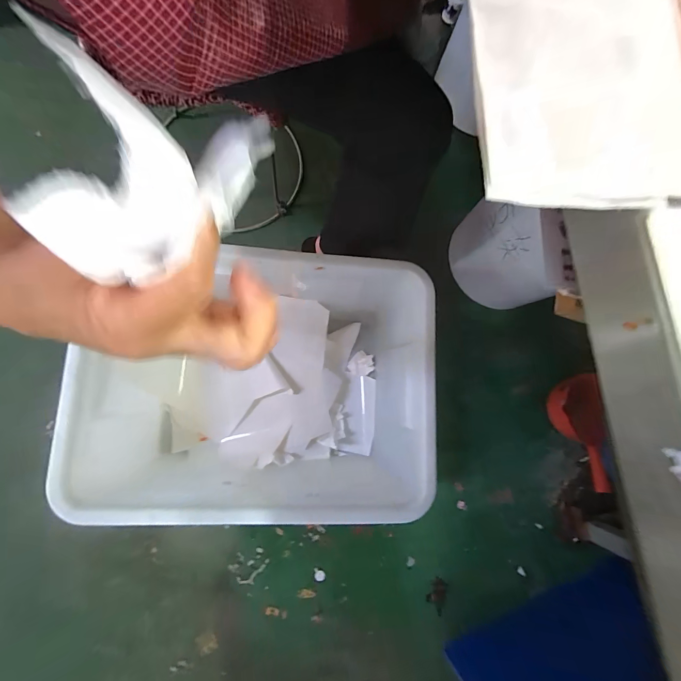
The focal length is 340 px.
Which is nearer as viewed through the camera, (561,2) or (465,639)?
(561,2)

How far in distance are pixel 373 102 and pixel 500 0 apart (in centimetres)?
33.7

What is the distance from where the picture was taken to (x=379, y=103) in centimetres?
44.9

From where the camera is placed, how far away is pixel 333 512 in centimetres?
53.7

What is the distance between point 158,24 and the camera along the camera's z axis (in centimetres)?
19.3

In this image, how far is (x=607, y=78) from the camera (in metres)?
0.168

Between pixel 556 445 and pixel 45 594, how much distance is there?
121.3 cm

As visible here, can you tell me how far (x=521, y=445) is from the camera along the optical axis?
87.9cm

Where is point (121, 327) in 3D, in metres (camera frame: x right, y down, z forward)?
(-0.092, -0.005, 0.142)

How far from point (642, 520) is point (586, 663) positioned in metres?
0.859

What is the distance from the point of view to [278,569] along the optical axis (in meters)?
0.751

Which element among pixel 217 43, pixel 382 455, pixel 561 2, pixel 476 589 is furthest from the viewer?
pixel 476 589

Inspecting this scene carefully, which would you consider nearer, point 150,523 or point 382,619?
point 150,523

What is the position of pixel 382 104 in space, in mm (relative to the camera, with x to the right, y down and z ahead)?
(56, -314, 448)

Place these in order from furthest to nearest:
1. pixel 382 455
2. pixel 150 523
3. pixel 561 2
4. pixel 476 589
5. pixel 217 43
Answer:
pixel 476 589, pixel 382 455, pixel 150 523, pixel 217 43, pixel 561 2

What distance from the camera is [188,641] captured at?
71.7 cm

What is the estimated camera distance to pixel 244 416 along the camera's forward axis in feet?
2.403

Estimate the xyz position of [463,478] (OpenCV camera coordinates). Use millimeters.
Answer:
(307, 343, 838)

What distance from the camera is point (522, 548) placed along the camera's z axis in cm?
83.2

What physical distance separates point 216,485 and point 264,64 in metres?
0.677

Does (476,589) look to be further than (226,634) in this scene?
Yes

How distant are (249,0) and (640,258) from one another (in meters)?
0.332

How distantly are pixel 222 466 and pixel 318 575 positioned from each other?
342 millimetres
